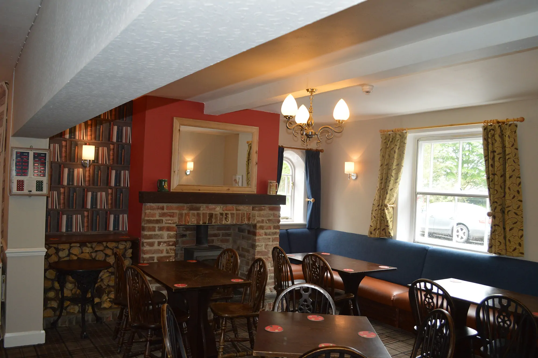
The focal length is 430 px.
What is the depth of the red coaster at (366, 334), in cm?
251.2
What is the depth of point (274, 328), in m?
2.54
